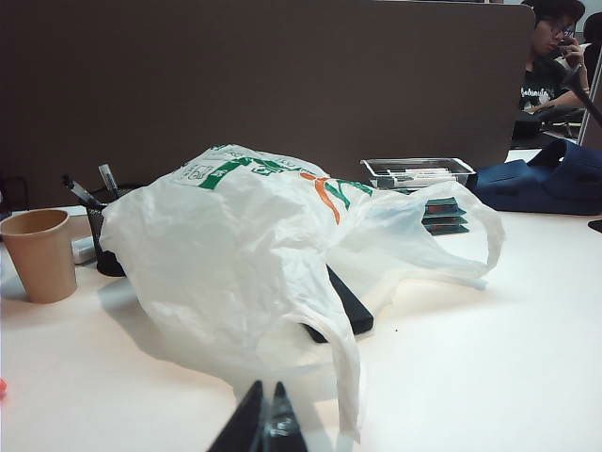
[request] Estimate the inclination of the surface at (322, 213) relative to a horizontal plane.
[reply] 36 deg
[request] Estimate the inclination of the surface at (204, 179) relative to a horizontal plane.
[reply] 27 deg
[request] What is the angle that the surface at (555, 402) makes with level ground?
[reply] 0 deg
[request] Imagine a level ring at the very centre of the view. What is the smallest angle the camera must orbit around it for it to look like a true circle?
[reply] 66 deg
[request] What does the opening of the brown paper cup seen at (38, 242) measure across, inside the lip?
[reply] 0.067 m
